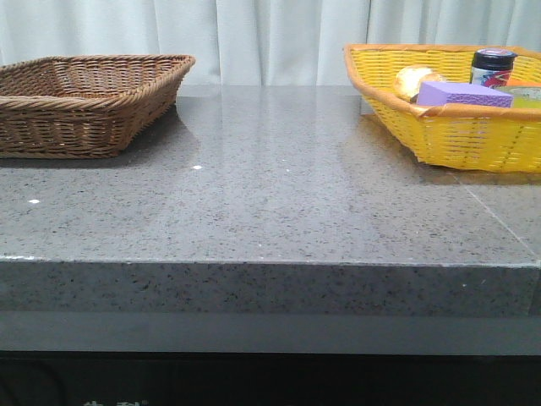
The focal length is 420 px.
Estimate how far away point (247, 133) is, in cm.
87.2
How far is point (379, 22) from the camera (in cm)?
78.4
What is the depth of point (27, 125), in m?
0.380
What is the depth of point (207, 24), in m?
0.800
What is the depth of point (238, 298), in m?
0.261
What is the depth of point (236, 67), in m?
0.817
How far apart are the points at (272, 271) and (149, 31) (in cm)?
70.7
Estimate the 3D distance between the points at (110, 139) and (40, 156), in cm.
7.4
